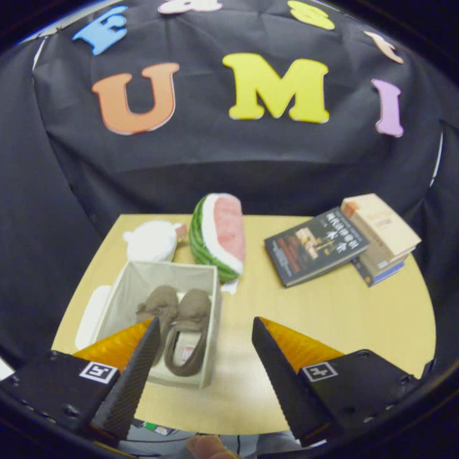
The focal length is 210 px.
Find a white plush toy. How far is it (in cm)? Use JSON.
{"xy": [151, 241], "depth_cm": 54.6}
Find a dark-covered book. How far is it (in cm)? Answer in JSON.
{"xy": [314, 245], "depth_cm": 51.0}
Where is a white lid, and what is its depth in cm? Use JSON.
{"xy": [93, 314], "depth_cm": 45.8}
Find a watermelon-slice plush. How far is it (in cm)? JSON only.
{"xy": [220, 234], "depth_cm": 51.0}
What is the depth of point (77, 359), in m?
0.07
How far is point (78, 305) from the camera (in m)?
0.48
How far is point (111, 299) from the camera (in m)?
0.34
